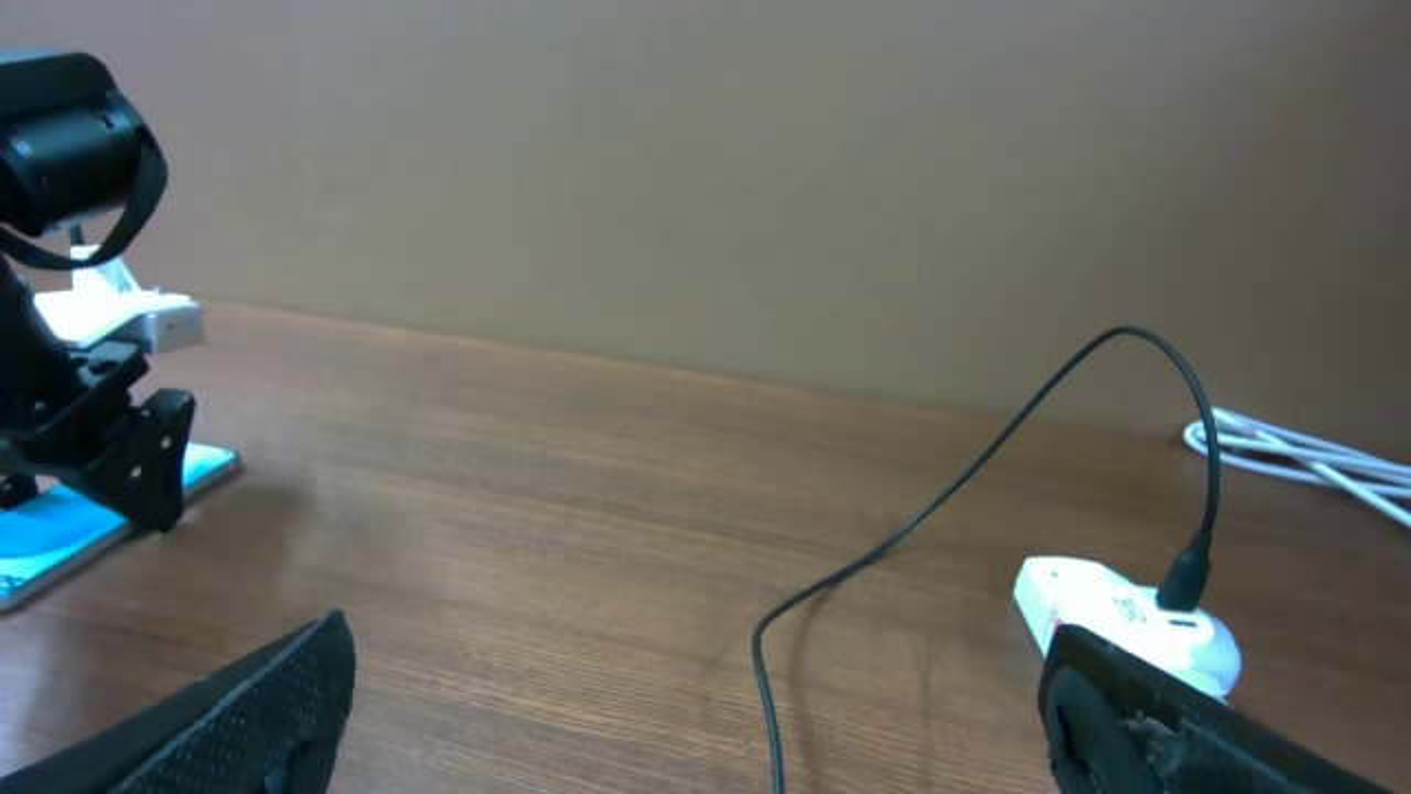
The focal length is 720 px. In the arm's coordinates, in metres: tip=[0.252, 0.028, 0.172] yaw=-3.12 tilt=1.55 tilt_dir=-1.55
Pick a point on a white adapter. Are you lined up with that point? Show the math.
White adapter: pixel (1070, 592)
Going straight down, the gripper lands: below the image
Offset right in the image: about 0.193 m
Offset up in the image: about 0.204 m
Image right, in the arm's axes = (cos(yaw), sin(yaw)) = (cos(-3.12), sin(-3.12)) = (-1.000, -0.022)
Image up, in the arm's axes = (-sin(yaw), cos(yaw)) = (0.022, -1.000)
Move = offset right * image right + offset up * image up = 0.193 * (-1.000, -0.022) + 0.204 * (0.022, -1.000) = (-0.189, -0.208) m
Goal = tip + move = (0.252, 0.028) + (-0.189, -0.208) = (0.063, -0.180) m
Length of the move = sqrt((-0.189)^2 + (-0.208)^2) = 0.281 m
Lined up (within 0.02 m)? 0.281 >= 0.02, so no
